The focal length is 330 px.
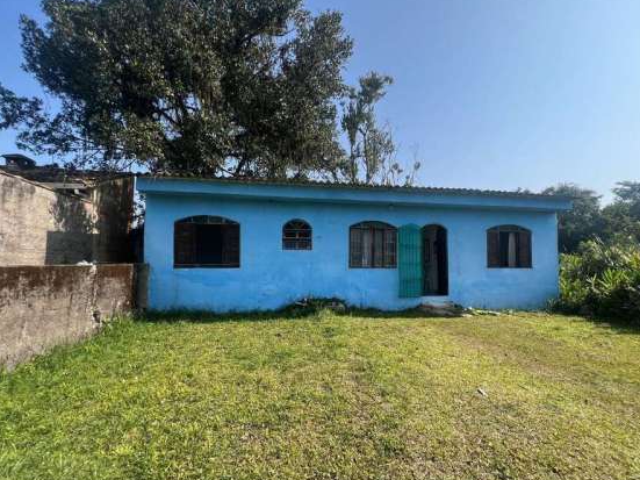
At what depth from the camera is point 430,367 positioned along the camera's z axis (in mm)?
4195

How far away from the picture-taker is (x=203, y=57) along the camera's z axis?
10.2 m

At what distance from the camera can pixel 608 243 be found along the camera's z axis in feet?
55.6

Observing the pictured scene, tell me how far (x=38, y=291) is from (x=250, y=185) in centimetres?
427

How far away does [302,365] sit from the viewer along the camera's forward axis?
4237 mm

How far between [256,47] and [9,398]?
1195cm

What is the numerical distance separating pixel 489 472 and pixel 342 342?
3158 mm

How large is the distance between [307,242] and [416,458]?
618 centimetres

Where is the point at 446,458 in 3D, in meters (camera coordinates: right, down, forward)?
(0.93, 1.60, 2.34)

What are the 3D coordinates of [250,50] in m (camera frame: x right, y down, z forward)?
(-2.38, -6.51, 11.85)

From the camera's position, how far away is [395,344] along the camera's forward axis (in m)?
5.23

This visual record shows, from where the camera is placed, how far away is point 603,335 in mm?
6271

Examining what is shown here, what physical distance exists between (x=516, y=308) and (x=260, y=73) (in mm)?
11165

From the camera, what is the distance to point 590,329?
670 cm

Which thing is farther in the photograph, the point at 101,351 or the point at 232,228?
the point at 232,228

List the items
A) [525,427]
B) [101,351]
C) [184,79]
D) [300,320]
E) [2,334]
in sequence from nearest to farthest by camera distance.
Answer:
[525,427] → [2,334] → [101,351] → [300,320] → [184,79]

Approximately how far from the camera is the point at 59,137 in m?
10.6

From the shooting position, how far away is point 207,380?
12.2 feet

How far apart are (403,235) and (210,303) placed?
5.05 meters

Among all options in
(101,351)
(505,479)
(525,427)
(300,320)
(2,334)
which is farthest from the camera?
(300,320)

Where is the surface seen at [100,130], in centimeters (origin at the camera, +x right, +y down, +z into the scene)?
(-596, -295, 943)

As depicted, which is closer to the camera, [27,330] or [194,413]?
[194,413]

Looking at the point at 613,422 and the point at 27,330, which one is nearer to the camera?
the point at 613,422
